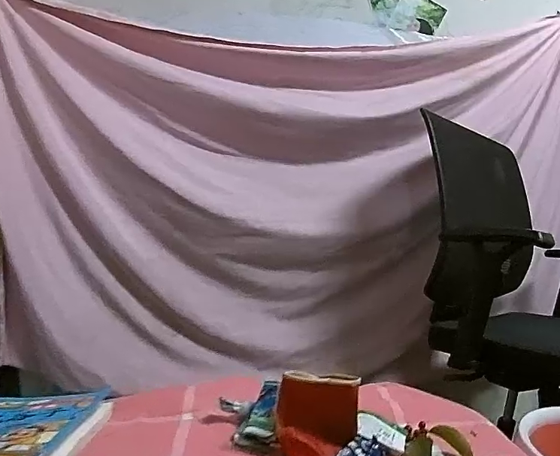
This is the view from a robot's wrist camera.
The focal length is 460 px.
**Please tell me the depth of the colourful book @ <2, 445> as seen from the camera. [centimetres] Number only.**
26.8

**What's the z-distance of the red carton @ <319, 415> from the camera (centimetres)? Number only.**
31.4

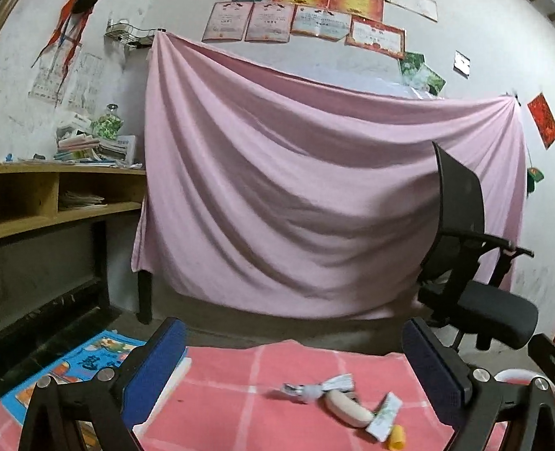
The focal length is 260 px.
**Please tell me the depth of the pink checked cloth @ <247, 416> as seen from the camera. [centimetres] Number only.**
19.0

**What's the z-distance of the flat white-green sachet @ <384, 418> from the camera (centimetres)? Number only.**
18.8

